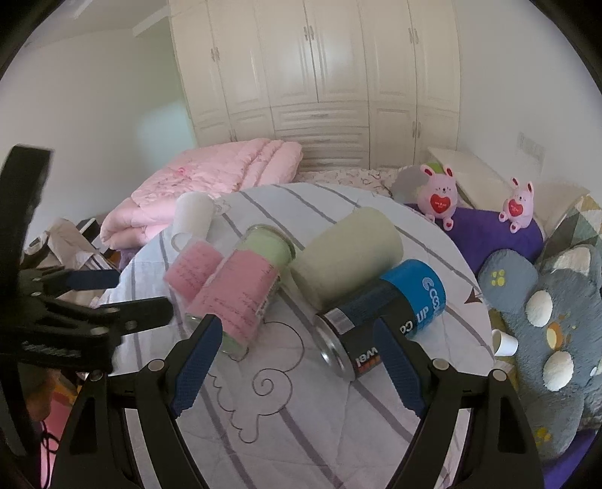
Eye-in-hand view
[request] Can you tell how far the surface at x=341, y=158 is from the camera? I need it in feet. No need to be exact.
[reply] 6 ft
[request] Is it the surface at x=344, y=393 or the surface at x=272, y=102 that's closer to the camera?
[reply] The surface at x=344, y=393
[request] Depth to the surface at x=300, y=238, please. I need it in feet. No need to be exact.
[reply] 1 ft
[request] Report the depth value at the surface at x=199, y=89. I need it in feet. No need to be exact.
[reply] 5 ft
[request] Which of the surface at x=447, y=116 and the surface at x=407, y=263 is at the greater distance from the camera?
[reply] The surface at x=447, y=116
